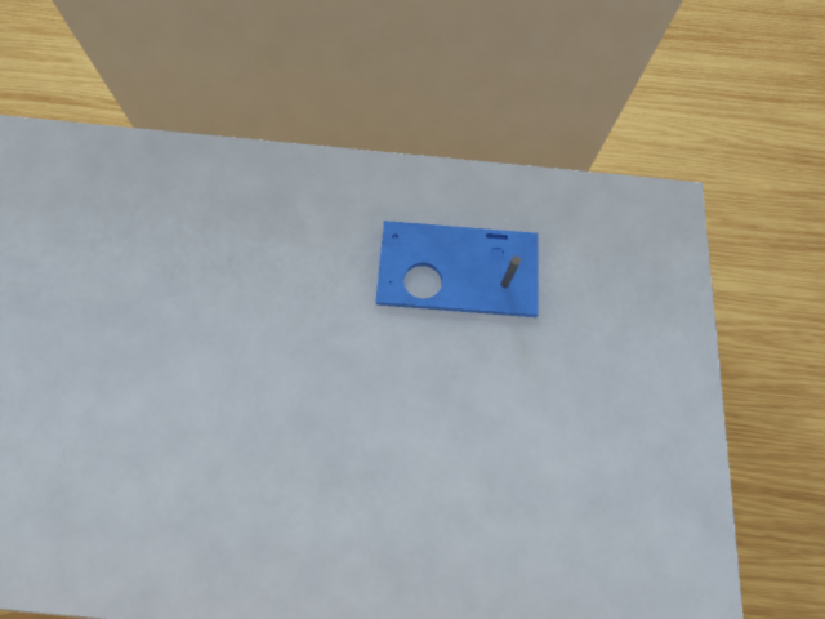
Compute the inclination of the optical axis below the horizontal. roughly 70 degrees
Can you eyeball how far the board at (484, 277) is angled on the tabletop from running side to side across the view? roughly 4 degrees
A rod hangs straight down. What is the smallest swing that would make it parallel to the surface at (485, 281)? roughly 90 degrees
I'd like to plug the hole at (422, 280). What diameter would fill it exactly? roughly 47 millimeters
